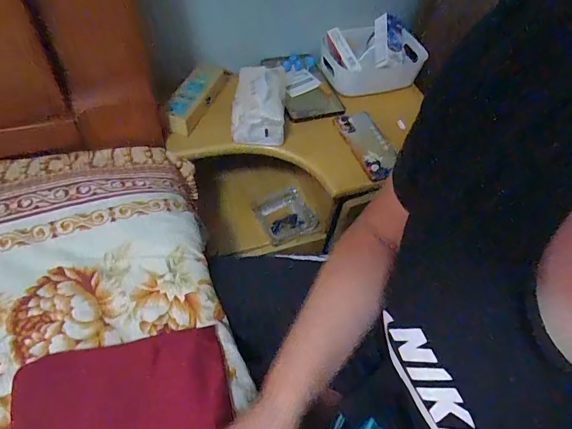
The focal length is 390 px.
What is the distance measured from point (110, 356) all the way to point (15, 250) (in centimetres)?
19.5

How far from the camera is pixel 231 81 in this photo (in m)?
0.818

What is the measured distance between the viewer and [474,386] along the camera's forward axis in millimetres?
245

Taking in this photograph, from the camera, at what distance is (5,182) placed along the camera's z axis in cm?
54.3

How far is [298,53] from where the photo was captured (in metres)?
0.859

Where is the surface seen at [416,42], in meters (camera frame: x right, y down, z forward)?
(0.269, -0.355, 0.805)

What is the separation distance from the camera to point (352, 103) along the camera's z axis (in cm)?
81.6

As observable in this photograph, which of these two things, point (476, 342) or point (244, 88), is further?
point (244, 88)

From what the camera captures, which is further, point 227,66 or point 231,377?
point 227,66

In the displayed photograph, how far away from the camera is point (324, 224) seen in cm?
81.2

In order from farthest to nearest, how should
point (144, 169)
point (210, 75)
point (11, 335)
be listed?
1. point (210, 75)
2. point (144, 169)
3. point (11, 335)

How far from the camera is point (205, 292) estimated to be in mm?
493

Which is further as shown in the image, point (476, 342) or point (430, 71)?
point (430, 71)

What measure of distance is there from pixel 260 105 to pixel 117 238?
1.059 feet

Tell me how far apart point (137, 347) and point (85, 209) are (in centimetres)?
20.5

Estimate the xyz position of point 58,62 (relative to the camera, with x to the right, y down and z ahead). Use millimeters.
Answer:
(-320, -214, 549)

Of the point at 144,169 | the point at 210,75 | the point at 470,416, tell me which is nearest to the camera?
the point at 470,416

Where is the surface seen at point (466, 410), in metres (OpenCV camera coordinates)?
(0.113, 0.123, 0.245)

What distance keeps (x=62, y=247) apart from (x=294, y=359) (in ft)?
1.117

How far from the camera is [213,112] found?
0.828m

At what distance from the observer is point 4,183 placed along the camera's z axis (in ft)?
1.783

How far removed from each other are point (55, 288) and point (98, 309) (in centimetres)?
6.1

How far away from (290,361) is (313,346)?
25mm
